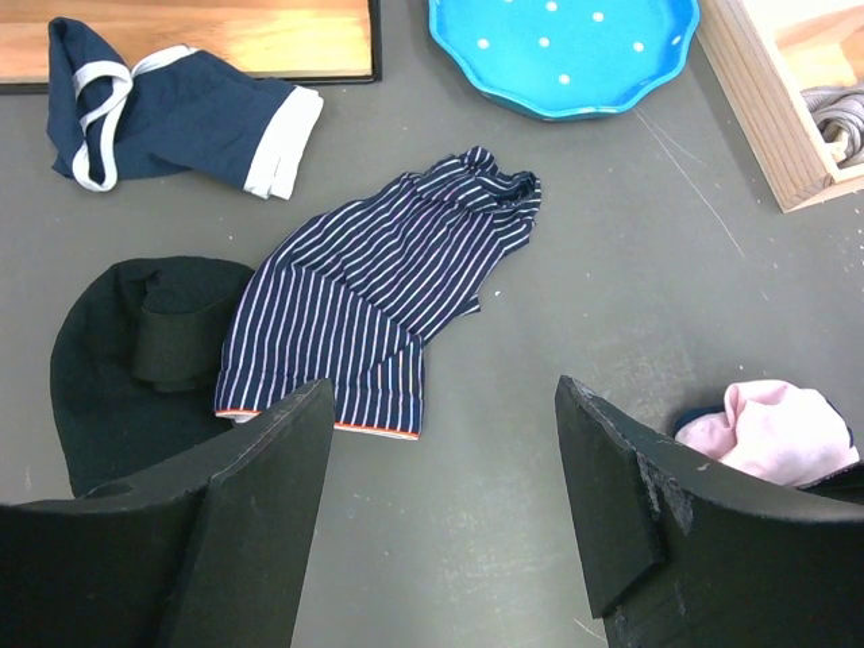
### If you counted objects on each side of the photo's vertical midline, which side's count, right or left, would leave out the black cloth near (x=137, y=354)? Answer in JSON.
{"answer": "right"}

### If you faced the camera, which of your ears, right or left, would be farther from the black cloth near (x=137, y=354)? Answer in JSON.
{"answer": "left"}

